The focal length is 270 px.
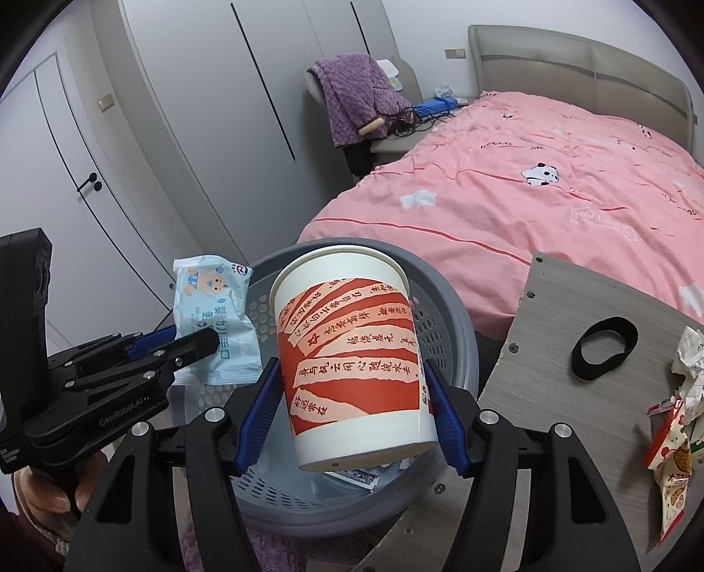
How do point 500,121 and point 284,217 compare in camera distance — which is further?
point 284,217

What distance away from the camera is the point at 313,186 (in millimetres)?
1417

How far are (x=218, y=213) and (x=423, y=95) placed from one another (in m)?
1.951

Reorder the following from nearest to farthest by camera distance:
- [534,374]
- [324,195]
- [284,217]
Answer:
[534,374] < [284,217] < [324,195]

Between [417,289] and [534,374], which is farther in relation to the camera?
[417,289]

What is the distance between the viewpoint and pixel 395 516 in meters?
0.124

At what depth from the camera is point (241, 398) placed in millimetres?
82

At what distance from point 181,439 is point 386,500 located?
0.106m

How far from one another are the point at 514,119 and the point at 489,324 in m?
1.010

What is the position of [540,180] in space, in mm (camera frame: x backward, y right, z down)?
(-421, 388, -235)

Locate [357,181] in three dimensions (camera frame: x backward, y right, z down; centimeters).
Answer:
(-133.0, 2.4, -59.6)

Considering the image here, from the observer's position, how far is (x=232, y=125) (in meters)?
0.931

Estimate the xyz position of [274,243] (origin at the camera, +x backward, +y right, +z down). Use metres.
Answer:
(-1.344, -0.402, -0.268)

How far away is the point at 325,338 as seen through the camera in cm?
9.0

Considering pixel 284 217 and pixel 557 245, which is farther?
pixel 284 217

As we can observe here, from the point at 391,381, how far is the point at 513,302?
0.985ft

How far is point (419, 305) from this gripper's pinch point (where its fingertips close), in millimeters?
129

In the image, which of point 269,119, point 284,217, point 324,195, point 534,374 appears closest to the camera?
point 534,374

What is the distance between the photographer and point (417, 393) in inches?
3.36

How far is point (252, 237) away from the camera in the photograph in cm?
122.7

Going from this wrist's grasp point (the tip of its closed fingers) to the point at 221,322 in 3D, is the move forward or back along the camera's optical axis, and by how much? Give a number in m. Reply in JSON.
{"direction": "forward", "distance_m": 0.040}

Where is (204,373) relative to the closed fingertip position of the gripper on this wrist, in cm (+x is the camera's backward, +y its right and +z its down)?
(-3.0, -10.2, 1.7)

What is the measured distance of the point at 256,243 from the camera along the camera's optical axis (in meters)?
1.253

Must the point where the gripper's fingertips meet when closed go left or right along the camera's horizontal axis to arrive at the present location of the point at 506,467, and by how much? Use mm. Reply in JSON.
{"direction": "right", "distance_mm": 37}

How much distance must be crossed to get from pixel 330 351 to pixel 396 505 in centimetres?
10.0

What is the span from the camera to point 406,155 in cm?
82.5

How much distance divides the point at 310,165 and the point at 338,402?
1485 mm
